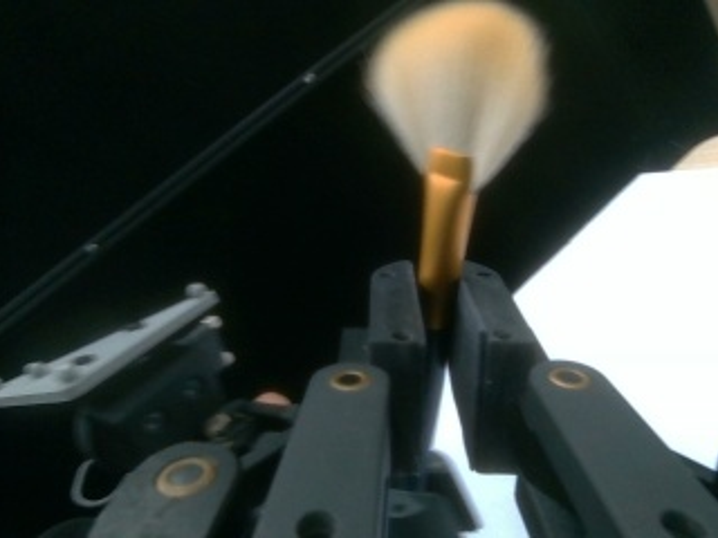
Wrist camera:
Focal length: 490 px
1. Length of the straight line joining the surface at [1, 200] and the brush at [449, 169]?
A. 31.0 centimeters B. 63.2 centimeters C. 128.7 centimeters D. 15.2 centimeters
C
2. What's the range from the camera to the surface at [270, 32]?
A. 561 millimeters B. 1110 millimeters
B
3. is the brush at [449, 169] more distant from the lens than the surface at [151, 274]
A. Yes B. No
B
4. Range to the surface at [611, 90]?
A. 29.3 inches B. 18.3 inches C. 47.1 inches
C
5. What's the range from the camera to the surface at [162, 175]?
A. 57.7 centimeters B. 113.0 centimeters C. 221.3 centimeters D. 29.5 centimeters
B
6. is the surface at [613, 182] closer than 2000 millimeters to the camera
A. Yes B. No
A
